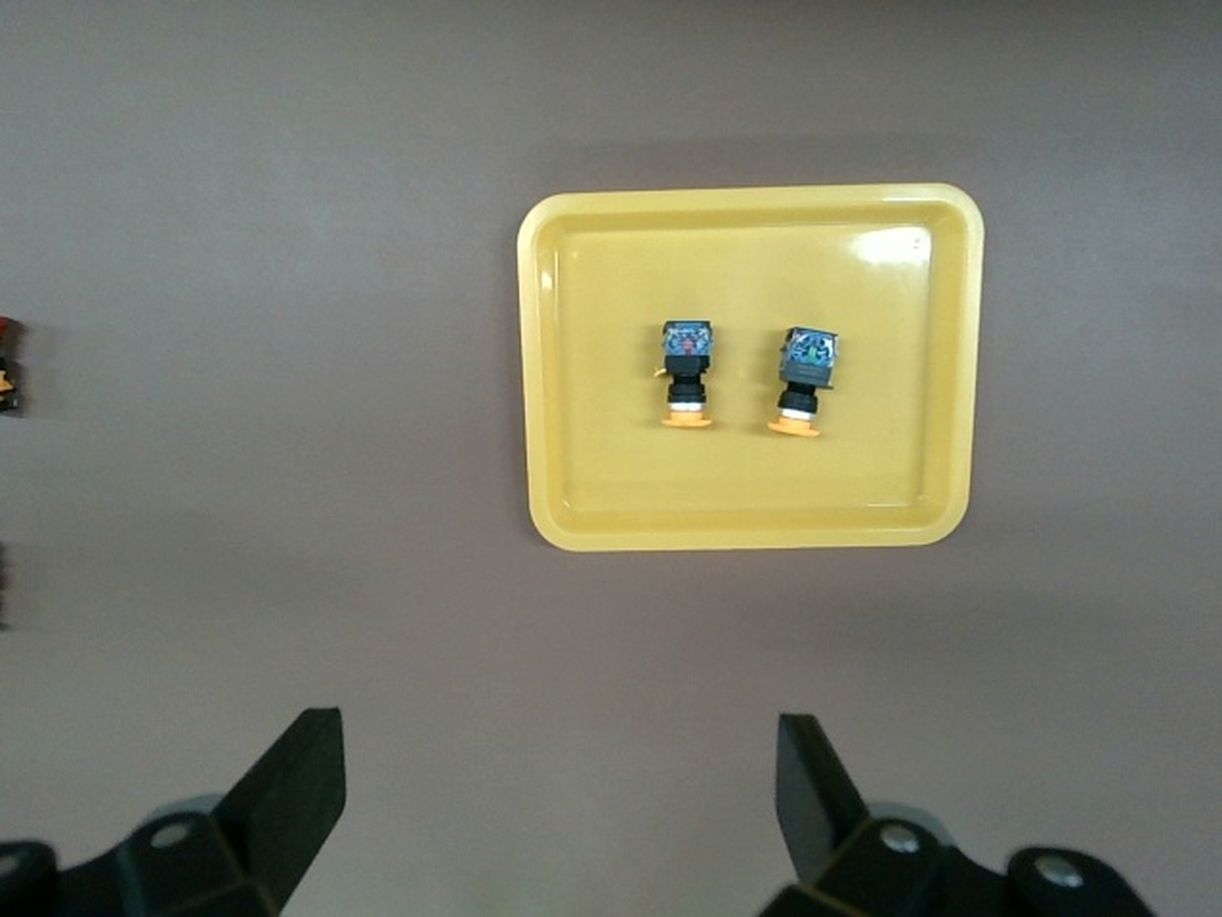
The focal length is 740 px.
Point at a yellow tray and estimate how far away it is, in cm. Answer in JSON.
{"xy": [554, 383], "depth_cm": 56.7}
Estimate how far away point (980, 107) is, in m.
0.528
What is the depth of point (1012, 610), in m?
0.590
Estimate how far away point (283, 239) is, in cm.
56.1
